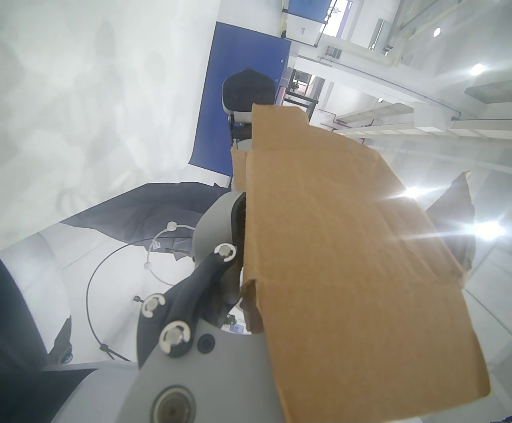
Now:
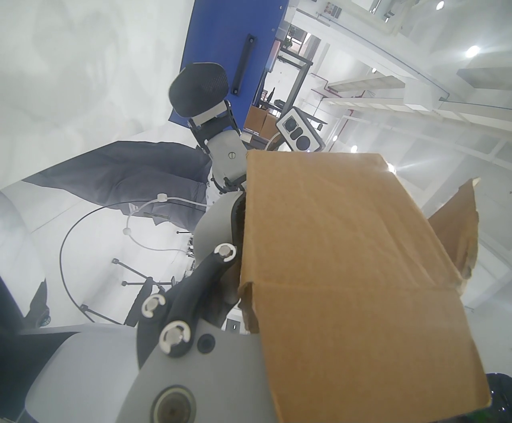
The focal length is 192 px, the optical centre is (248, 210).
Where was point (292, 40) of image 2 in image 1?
[298, 83]
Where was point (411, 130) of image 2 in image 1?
[428, 151]
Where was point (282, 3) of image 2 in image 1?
[283, 57]
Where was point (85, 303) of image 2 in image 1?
[105, 343]
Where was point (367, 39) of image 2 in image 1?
[370, 73]
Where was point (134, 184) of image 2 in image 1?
[157, 221]
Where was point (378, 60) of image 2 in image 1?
[383, 90]
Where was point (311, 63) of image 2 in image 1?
[316, 101]
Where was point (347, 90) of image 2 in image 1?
[356, 120]
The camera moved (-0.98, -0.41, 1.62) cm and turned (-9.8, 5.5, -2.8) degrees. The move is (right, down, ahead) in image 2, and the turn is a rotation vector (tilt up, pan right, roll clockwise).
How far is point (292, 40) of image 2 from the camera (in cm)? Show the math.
Match in image 1: (298, 83)
Lens distortion: too large to triangulate
Depth by eye ≈ 541.6 cm
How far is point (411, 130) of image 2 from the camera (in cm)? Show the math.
Match in image 1: (428, 151)
Lens distortion: too large to triangulate
Depth by eye ≈ 507.5 cm
